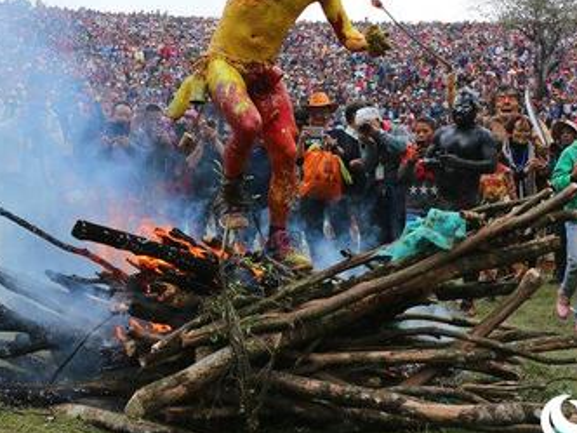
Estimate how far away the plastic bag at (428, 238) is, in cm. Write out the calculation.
Opposite edges: (389, 259), (464, 216)
True size ≈ 41.6 cm
Size in the image = √((464 − 389)² + (259 − 216)²) = 86 px
Focal length ≈ 840 px
Distance from the camera = focal length × true size / size in the image = 840 × 41.6 / 86 = 406.3 cm
